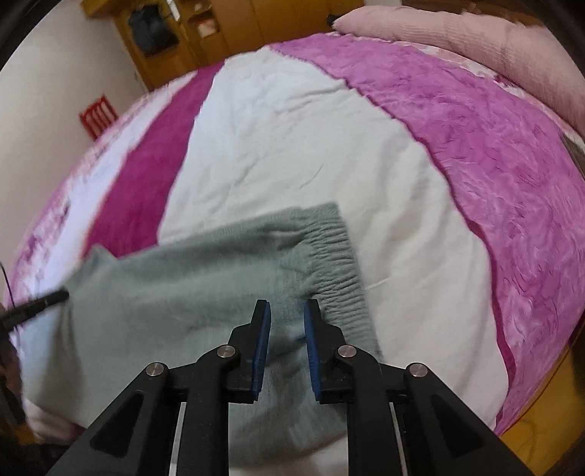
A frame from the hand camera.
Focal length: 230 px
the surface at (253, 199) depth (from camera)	0.206 m
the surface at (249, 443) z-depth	0.092 m
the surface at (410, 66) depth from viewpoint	0.368 m
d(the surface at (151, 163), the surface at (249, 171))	0.216 m
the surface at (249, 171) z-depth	0.232 m
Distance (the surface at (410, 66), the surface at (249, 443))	0.642 m
